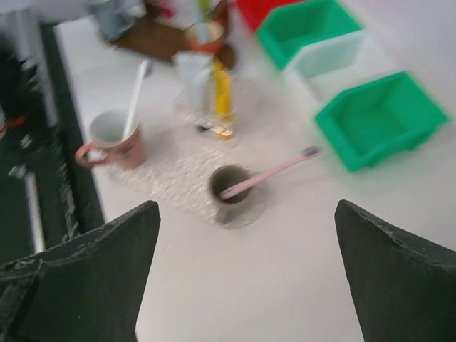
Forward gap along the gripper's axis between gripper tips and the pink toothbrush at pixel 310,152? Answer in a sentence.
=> Only counting the approach direction, the pink toothbrush at pixel 310,152 is forward of the fingertip plane by 17.6 centimetres.
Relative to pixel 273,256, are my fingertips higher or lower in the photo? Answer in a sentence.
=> In the photo, the fingertips appear higher than pixel 273,256.
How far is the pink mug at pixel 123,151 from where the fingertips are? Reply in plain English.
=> Straight-line range from the fingertips to the pink mug at pixel 123,151: 35.0 centimetres.
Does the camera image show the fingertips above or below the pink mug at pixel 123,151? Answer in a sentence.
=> In the camera image, the fingertips are below the pink mug at pixel 123,151.
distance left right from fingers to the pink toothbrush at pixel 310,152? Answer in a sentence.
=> The off-center distance of the pink toothbrush at pixel 310,152 from the gripper centerline is 7.5 centimetres right.
